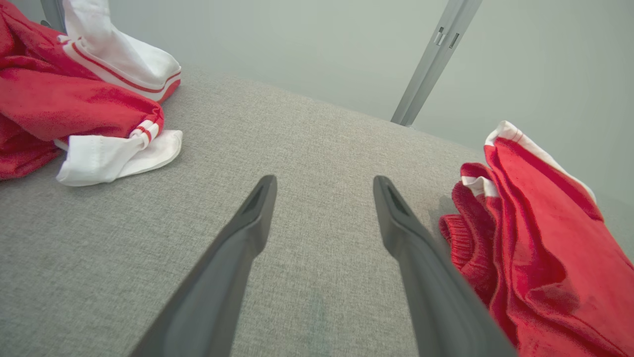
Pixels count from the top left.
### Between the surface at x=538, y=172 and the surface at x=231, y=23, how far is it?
630 millimeters

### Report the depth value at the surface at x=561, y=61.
527 millimeters

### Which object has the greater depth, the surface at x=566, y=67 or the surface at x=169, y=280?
the surface at x=566, y=67

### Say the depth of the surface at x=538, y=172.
169 millimeters

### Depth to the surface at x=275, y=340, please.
126 millimeters

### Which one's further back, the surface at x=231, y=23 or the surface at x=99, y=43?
the surface at x=231, y=23

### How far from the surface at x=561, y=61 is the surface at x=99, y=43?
815 millimeters

